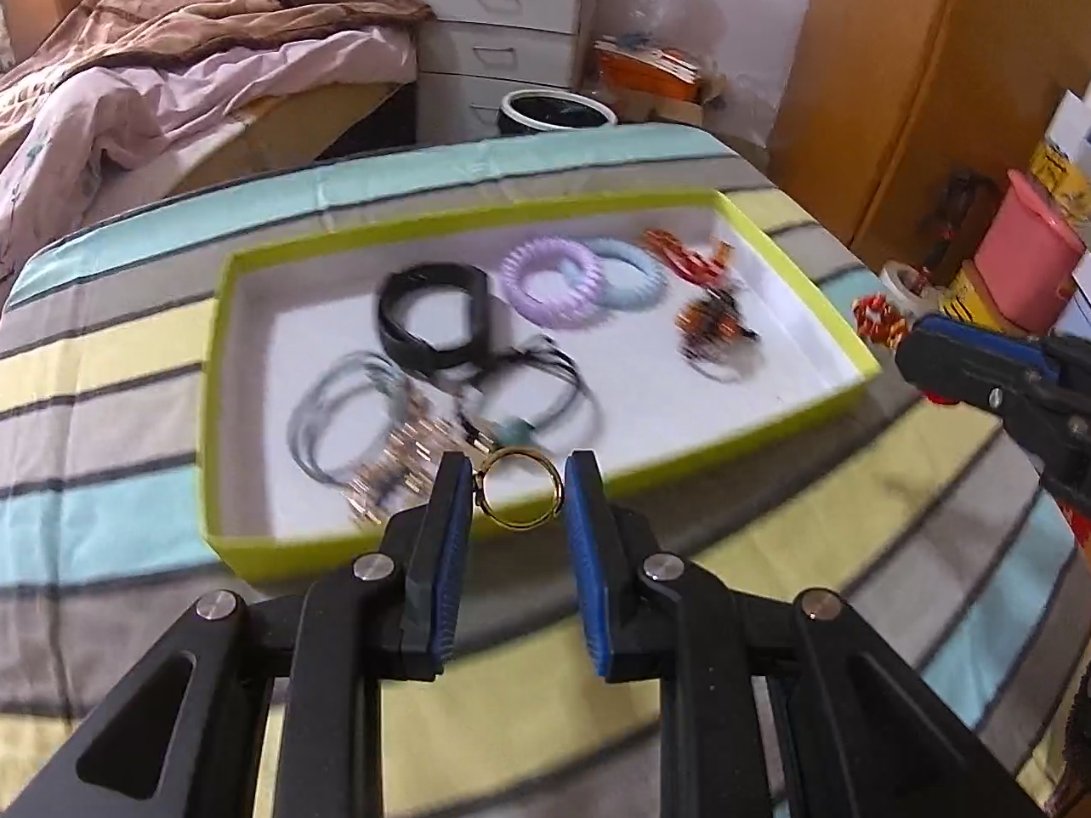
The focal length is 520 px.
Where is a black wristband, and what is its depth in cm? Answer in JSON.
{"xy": [416, 356], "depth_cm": 21.3}
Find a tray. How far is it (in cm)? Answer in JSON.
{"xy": [298, 303], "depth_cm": 24.6}
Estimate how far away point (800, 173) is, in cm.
115.8
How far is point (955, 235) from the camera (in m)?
0.712
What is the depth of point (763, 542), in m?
0.178
